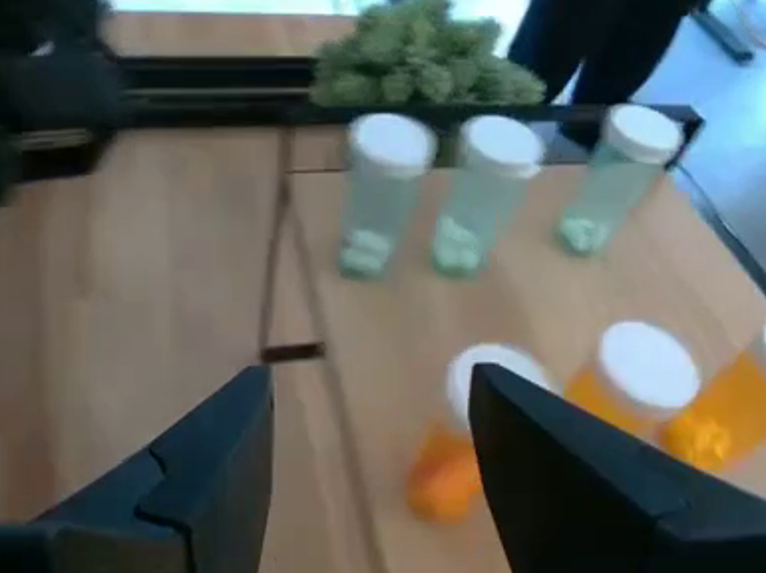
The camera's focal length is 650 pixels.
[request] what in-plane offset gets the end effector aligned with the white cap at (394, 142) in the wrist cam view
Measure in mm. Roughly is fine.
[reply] Right by 13 mm, up by 23 mm
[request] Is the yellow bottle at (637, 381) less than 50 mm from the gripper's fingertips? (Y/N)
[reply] N
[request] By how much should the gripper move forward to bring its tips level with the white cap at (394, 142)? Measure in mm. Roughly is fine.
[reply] Approximately 117 mm
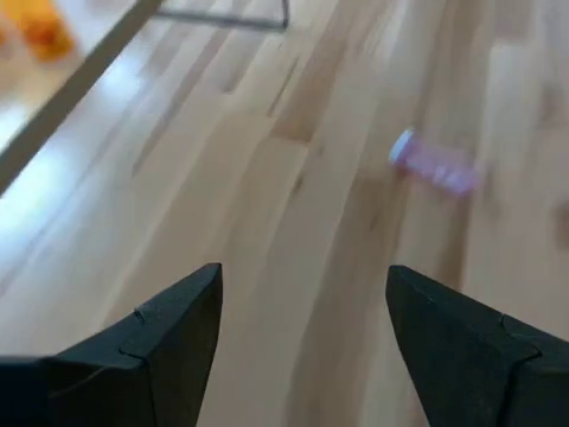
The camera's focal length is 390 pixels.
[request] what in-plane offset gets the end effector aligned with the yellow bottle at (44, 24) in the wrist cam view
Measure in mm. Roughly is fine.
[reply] Left by 116 mm, up by 78 mm
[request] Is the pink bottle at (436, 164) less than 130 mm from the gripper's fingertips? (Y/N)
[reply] N
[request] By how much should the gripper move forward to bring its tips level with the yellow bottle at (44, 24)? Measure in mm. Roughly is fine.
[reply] Approximately 94 mm
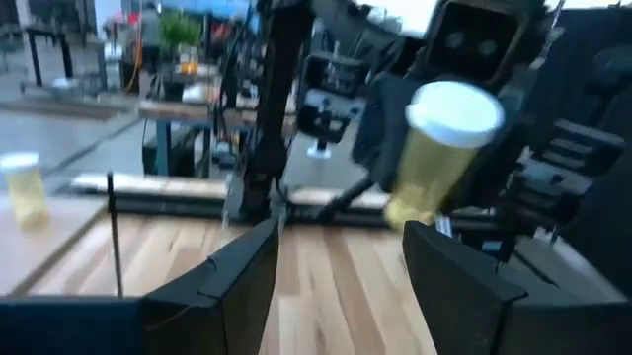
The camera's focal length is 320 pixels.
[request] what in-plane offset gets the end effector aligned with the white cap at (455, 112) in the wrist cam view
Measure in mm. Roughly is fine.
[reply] Right by 46 mm, up by 37 mm
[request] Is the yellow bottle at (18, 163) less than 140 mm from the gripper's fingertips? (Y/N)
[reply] N
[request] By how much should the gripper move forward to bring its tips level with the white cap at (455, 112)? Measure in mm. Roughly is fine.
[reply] Approximately 36 mm
